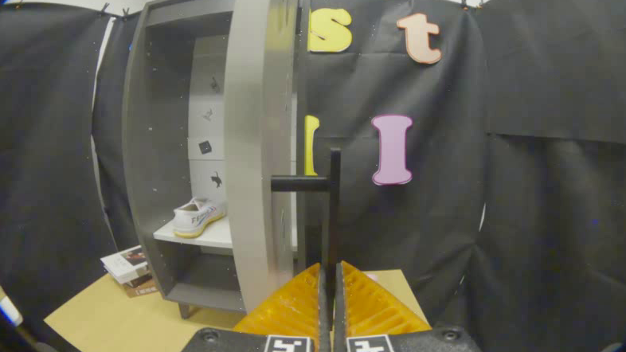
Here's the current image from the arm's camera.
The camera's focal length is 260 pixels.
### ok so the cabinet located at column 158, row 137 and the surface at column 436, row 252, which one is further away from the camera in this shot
The surface at column 436, row 252.

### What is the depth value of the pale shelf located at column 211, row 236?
0.546 m.

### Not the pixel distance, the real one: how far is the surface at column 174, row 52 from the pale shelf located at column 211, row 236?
0.569 m.

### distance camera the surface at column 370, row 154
0.947 m.

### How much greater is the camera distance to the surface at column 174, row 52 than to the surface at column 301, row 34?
0.185 m.

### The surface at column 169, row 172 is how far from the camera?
0.630 m.

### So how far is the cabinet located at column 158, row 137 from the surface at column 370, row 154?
0.713 m.

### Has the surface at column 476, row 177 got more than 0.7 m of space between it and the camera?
Yes.

